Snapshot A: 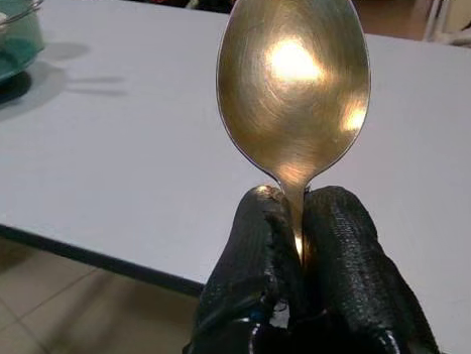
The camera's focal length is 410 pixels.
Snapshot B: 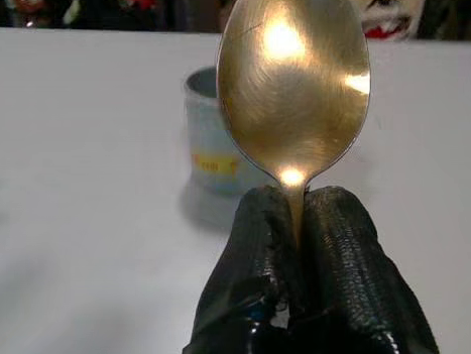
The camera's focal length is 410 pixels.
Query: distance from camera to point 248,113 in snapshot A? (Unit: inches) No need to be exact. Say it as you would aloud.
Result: Four inches
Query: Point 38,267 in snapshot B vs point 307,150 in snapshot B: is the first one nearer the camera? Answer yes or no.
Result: No
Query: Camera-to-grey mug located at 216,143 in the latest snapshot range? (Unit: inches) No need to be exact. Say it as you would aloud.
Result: Eleven inches
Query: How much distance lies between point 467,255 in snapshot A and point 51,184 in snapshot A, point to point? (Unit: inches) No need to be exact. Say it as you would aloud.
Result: Thirteen inches
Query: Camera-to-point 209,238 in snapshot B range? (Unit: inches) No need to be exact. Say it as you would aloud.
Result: Eleven inches
